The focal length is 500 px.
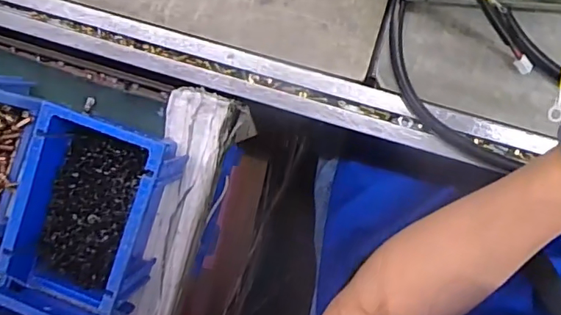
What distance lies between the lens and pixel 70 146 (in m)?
0.40

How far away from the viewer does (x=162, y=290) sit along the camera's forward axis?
0.45 m

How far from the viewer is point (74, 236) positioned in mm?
410

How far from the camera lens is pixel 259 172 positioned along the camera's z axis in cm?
79.6

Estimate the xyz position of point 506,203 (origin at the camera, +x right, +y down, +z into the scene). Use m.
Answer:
(0.132, 0.026, 0.297)

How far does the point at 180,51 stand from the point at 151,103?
5.9 cm

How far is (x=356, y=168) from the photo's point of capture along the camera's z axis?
1.880ft

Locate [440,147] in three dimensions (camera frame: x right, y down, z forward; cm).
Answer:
(13.8, -1.0, 43.8)

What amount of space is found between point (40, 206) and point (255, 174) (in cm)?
42.2

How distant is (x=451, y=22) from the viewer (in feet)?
1.38

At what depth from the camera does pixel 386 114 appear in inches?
17.58

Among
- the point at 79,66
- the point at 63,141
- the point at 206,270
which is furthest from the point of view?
the point at 206,270

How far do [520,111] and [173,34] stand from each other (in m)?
0.31

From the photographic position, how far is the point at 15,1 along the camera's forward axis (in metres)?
0.46

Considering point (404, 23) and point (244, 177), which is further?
point (244, 177)

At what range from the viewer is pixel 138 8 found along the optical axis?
445 millimetres

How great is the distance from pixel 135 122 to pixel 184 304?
39.8 cm

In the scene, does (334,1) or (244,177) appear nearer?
(334,1)

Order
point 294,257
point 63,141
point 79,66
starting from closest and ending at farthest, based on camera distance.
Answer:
point 63,141, point 79,66, point 294,257

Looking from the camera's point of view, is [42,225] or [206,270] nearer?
[42,225]

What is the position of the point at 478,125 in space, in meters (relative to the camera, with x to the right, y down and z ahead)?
(0.170, -0.028, 0.434)

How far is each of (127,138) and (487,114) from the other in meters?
0.30

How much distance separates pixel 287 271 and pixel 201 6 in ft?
1.73
